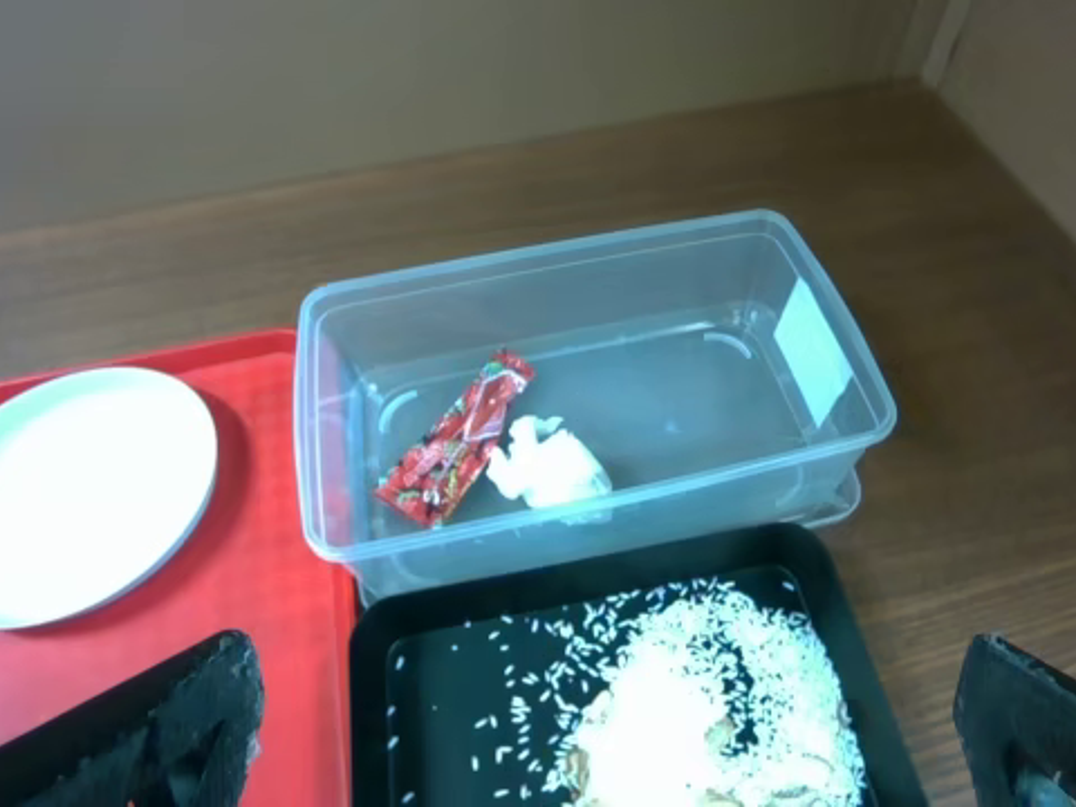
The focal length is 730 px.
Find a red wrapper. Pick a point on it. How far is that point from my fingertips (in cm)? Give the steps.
Where the fingertips would meet: pixel (606, 668), depth ≈ 9.5 cm
Red wrapper: pixel (422, 489), depth ≈ 45.5 cm
Ahead = object depth - fingertip depth = 45.5 - 9.5 = 36.0 cm
Right of the fingertips ≈ -11.5 cm
Down from the fingertips ≈ 2.1 cm
Straight-line distance = sqrt(ahead^2 + right^2 + down^2) = sqrt(36.0^2 + (-11.5)^2 + 2.1^2) = 37.9 cm
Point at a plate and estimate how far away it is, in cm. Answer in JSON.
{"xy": [63, 494], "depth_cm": 47.0}
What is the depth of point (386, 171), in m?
0.66
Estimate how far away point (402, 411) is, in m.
0.50
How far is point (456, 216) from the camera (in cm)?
62.5
